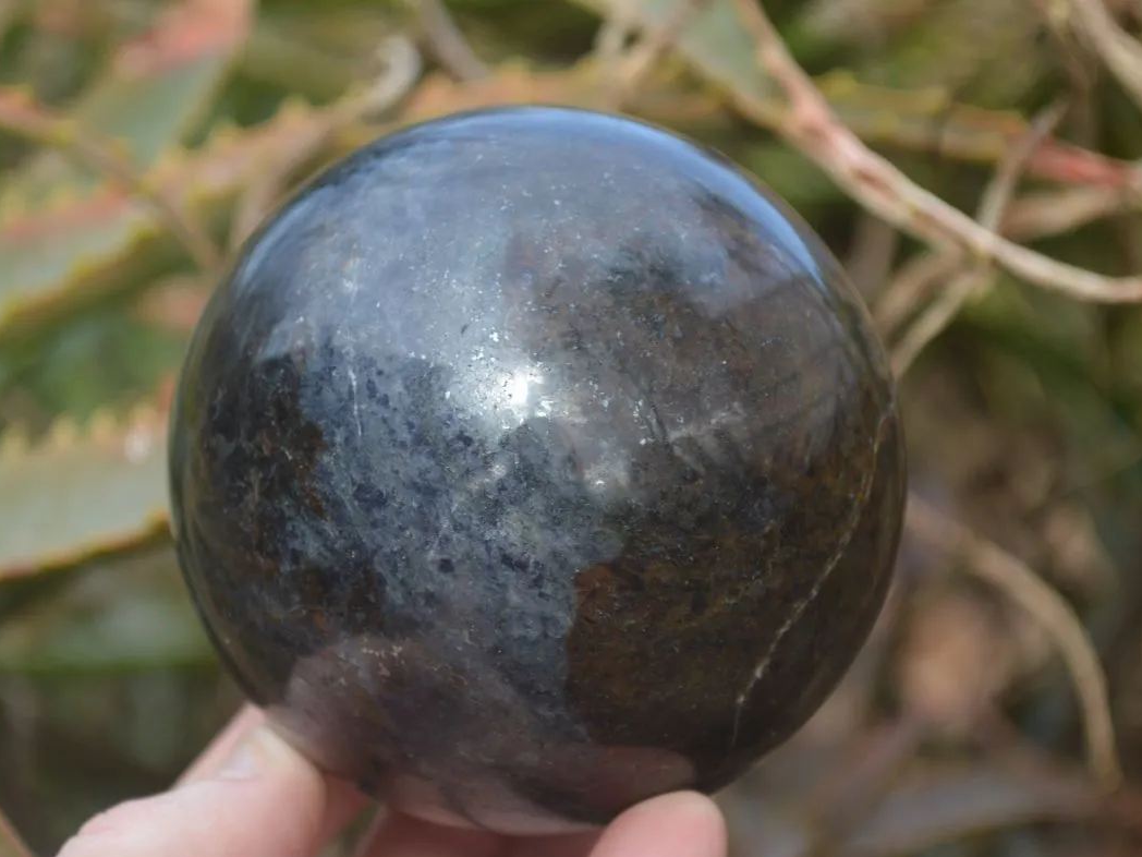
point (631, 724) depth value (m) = 0.246
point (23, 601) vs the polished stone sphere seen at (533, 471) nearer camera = polished stone sphere seen at (533, 471)
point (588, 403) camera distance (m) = 0.236
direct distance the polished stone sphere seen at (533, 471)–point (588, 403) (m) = 0.010
